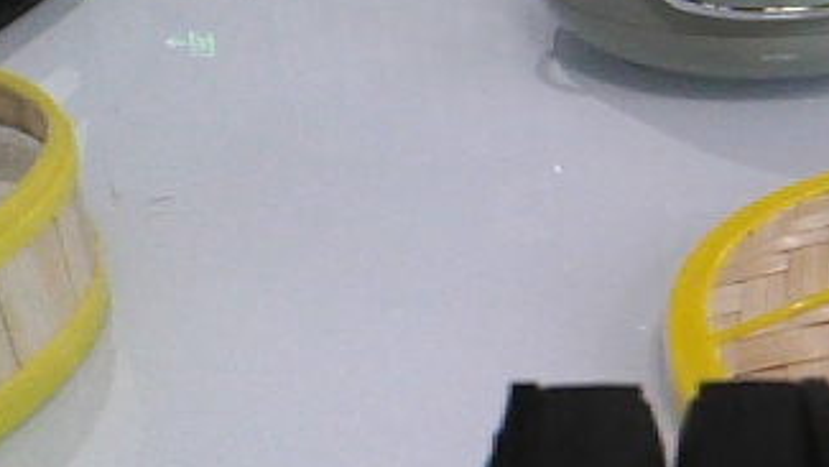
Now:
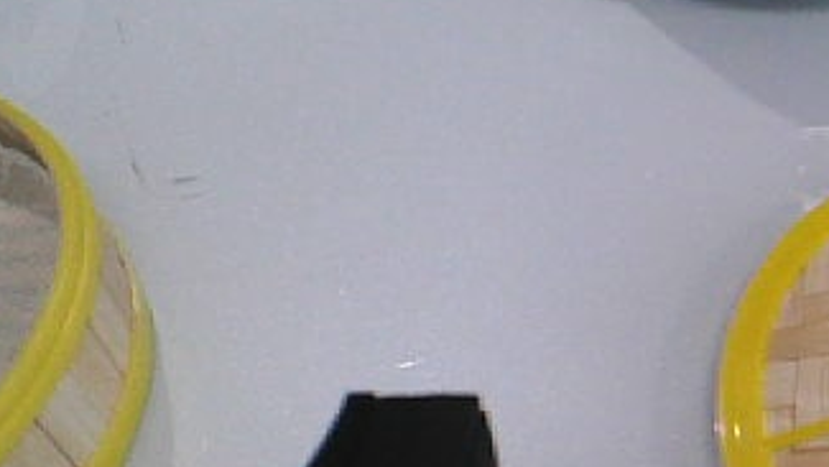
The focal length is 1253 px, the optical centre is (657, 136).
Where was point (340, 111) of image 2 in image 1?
[317, 159]
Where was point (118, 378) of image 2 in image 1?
[73, 299]
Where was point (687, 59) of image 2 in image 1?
[646, 129]
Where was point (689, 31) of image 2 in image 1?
[649, 112]
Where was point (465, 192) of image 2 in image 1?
[430, 209]
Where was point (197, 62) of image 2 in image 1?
[186, 131]
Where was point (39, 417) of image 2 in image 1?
out of view
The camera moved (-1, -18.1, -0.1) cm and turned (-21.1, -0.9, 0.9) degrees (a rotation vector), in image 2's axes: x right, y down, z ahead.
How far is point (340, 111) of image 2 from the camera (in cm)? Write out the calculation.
In image 1: (317, 159)
Lens distortion: small
Without the rotation = (317, 159) rotated by (21.1, 0.9, -0.9) degrees = (314, -315)
Disparity in y = -315 − 111 = -426 px
Pixels from centre = -315 − 136 = -451 px
Depth = (focal length × move down − pixels from centre × move ahead) / disparity = (1253 × (-18.1) − (-451) × (-0.1)) / (-426) = (-22679.3 − 45.1) / (-426) = -22724.4 / (-426) = 53.3 cm
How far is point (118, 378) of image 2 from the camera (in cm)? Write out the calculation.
In image 1: (73, 299)
Lens distortion: small
Without the rotation = (73, 299) rotated by (21.1, 0.9, -0.9) degrees = (85, -159)
Disparity in y = -159 − 378 = -537 px
Pixels from centre = -159 − 136 = -295 px
Depth = (focal length × move down − pixels from centre × move ahead) / disparity = (1253 × (-18.1) − (-295) × (-0.1)) / (-537) = (-22679.3 − 29.5) / (-537) = -22708.8 / (-537) = 42.3 cm
